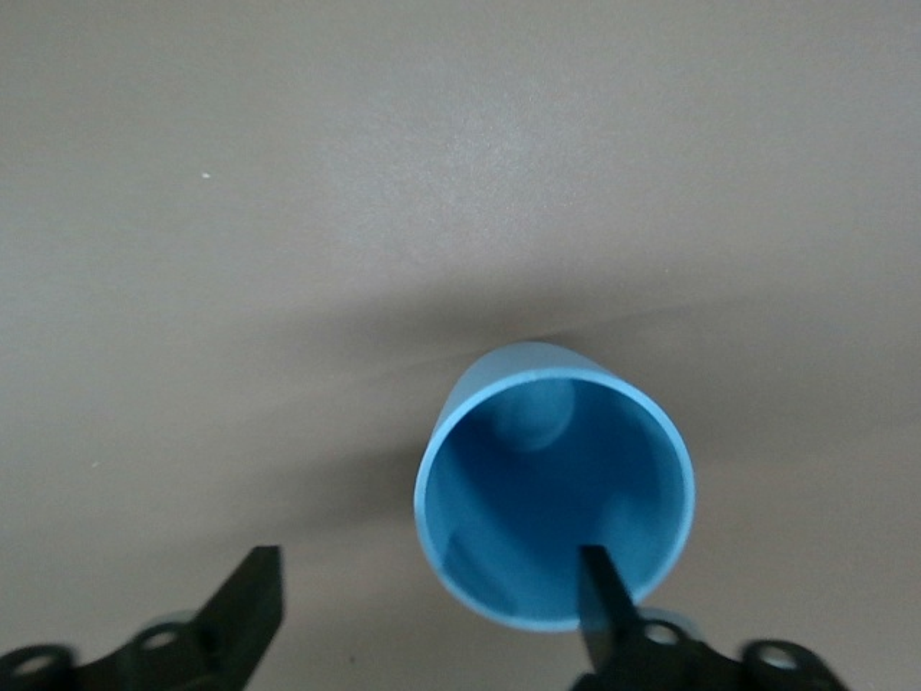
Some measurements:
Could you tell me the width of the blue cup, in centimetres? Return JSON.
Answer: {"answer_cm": 8.3}
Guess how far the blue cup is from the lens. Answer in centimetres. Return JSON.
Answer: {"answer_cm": 25.4}
